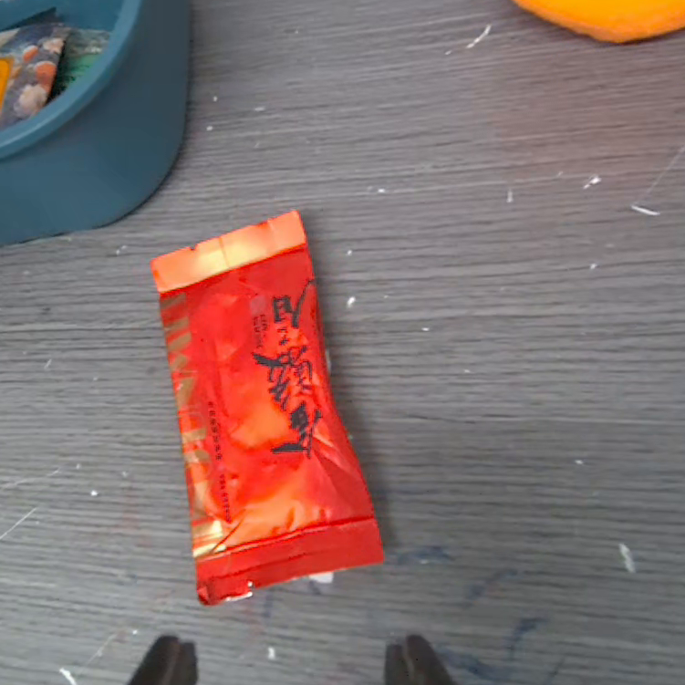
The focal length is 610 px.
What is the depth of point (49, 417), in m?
0.214
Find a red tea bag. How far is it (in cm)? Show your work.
Pixel: (262, 406)
Edges: (208, 239), (293, 579)
Span in the image = √((293 - 208)² + (579 - 239)²) = 350 px
Real span ≈ 10.3 cm
Depth = focal length · real span / span in the image = 610 · 10.3 / 350 = 18.0 cm
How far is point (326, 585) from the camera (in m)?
0.170
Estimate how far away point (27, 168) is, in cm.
19.2
